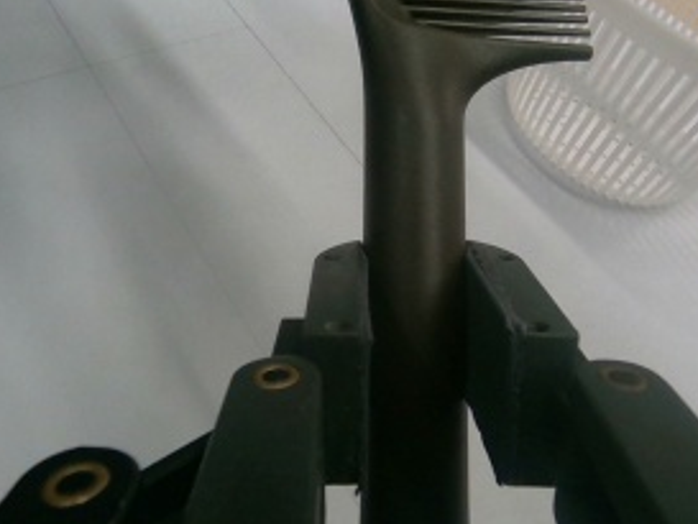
Query: How far away does the surface at (x=116, y=131) sit from the point where this was shot (millimeters)?
Result: From the lens, the surface at (x=116, y=131) is about 272 mm away.
Query: Is the separation between the surface at (x=19, y=292) and the camera under 100 mm?
Result: no
Query: Find the depth of the surface at (x=75, y=1). Report lengths in millimeters.
Result: The surface at (x=75, y=1) lies at roughly 318 mm from the camera.
Query: Tell me the distance from the camera to the surface at (x=172, y=49). Report lengths in millimeters.
Result: The camera's distance to the surface at (x=172, y=49) comes out to 309 mm.
Query: Looking at this photo, what's the depth of the surface at (x=8, y=192) (millimeters)?
Result: The camera sees the surface at (x=8, y=192) at a depth of 244 mm.
